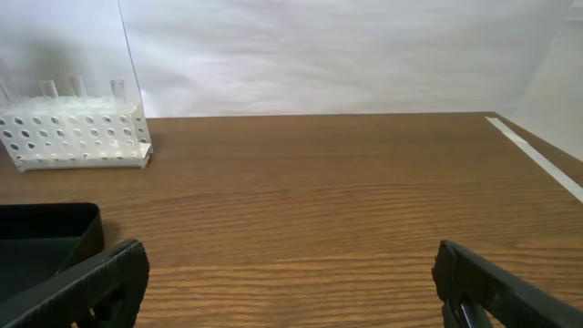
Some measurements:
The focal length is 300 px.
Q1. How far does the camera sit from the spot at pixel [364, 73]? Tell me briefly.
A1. Maybe 60.5 cm.

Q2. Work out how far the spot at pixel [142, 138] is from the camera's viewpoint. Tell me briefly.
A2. I'd say 44.3 cm.

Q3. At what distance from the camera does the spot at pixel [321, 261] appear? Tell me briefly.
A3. Approximately 31.2 cm.

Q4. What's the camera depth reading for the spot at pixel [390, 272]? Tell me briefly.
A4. The depth is 30.3 cm.

